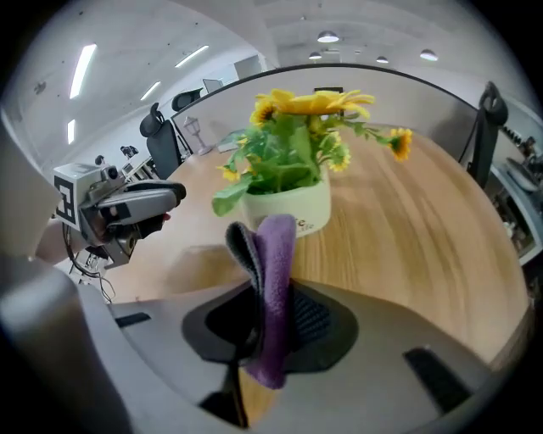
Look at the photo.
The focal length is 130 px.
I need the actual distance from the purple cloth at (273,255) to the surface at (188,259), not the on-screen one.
17.8 cm
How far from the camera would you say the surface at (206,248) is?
19.7 cm
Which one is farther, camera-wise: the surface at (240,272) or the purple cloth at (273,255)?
The surface at (240,272)
